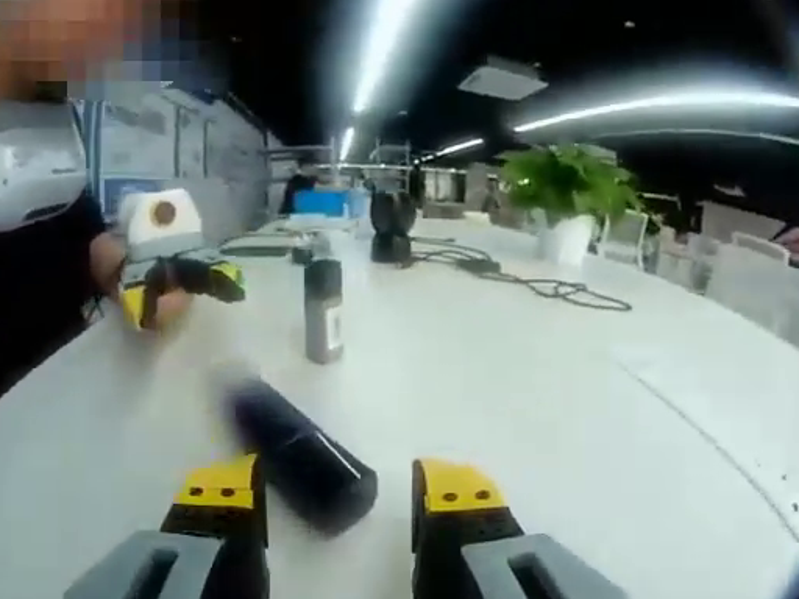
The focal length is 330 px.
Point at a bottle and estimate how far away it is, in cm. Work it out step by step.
Location: (323, 276)
Opposite edges: (322, 259), (324, 364)
Size in the image = √((324 - 322)² + (364 - 259)²) = 105 px
True size ≈ 7.9 cm
Depth = focal length · true size / size in the image = 330 · 7.9 / 105 = 24.8 cm
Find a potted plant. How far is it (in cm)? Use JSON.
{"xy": [573, 187], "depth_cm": 58.1}
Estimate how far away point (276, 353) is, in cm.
27.8
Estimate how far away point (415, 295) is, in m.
0.438
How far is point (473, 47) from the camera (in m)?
2.726
